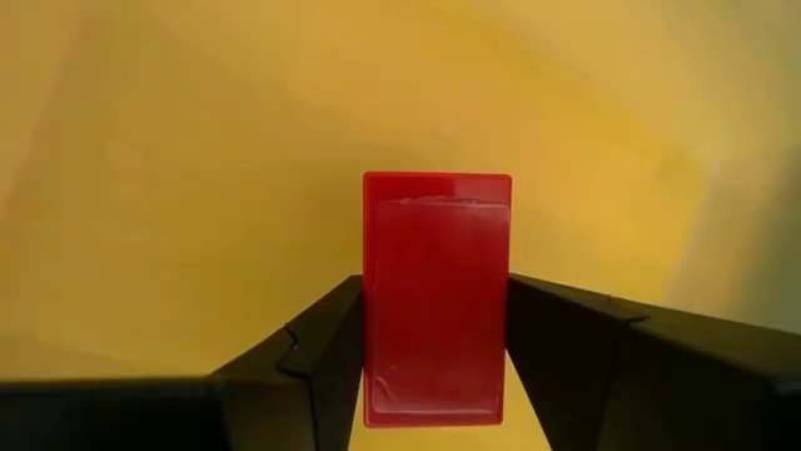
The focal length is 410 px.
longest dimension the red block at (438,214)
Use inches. 2.3 in
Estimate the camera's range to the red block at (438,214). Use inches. 3.7 in
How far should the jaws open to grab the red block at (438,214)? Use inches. 1.3 in
